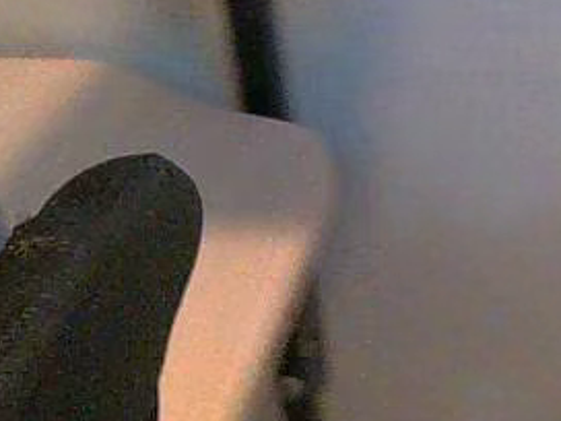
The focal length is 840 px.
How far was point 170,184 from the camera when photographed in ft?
0.312

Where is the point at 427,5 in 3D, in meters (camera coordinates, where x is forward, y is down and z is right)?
(0.408, -0.103, 0.073)

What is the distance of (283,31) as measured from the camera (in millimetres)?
440

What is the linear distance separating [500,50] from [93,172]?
353mm

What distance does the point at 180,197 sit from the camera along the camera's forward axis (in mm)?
97

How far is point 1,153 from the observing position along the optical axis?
39.9cm

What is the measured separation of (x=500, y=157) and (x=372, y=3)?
11.4 cm

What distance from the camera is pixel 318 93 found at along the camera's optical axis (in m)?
0.460

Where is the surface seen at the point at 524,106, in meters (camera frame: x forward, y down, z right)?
(0.430, -0.055, 0.129)

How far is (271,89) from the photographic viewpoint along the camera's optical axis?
1.351ft

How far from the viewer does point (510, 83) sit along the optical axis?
42.3 centimetres

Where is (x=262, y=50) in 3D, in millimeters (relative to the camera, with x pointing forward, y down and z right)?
(401, -77, -8)

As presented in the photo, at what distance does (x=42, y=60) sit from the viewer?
47.1 centimetres

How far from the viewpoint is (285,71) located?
45.5 centimetres
